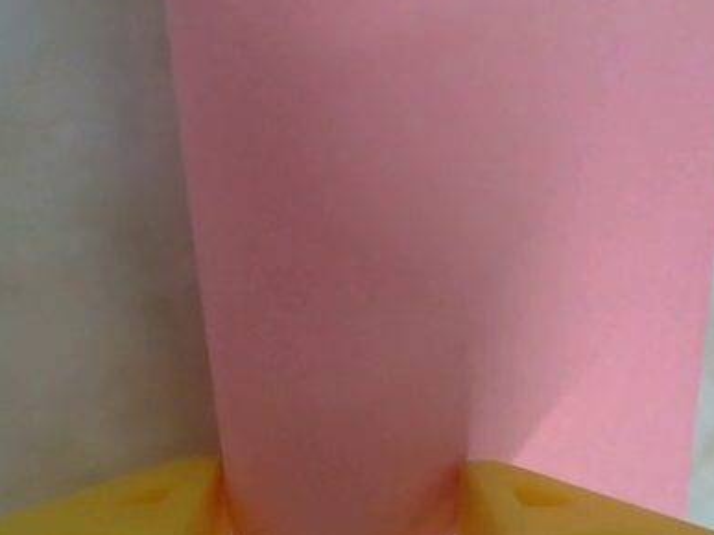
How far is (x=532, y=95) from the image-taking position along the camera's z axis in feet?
0.310

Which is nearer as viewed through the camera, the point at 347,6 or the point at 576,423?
the point at 347,6

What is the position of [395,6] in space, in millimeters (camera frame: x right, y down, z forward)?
(4, -30, 81)

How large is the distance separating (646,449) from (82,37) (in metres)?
0.116

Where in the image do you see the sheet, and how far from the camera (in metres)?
(462, 111), 0.090 metres

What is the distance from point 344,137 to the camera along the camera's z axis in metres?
0.084

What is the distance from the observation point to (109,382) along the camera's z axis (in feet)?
0.287

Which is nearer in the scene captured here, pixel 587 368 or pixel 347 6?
pixel 347 6

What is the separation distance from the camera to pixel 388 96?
0.085 meters

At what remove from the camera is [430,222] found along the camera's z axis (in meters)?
0.093

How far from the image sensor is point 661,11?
0.101 metres

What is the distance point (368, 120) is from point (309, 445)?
42mm

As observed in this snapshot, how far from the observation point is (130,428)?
0.091 meters

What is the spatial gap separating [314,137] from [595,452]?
0.258ft

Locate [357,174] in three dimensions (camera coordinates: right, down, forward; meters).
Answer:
(0.000, -0.011, 0.086)

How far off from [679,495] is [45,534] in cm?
11.9

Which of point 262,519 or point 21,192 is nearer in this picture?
point 21,192

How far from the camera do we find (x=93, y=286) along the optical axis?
8.2 cm
